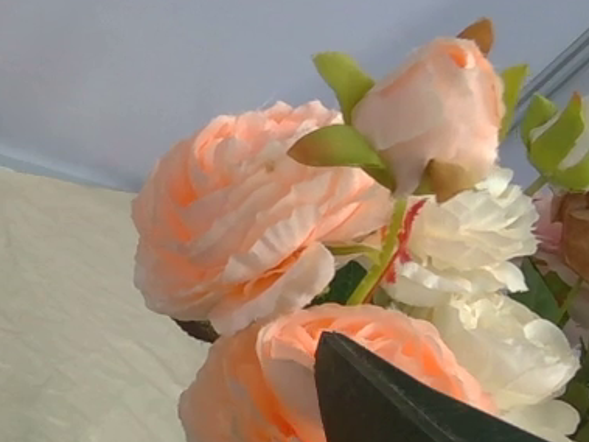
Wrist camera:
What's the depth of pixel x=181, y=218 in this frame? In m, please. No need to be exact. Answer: Its depth is about 0.16 metres.
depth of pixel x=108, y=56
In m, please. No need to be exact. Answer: Approximately 0.76 metres.
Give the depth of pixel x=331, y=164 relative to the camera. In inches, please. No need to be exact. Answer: Somewhere near 5 inches.
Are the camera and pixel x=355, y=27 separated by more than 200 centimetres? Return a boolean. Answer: False
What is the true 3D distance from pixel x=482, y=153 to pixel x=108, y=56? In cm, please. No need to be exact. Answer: approx 69 centimetres
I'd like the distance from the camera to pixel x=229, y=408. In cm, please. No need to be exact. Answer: The depth is 16 centimetres.
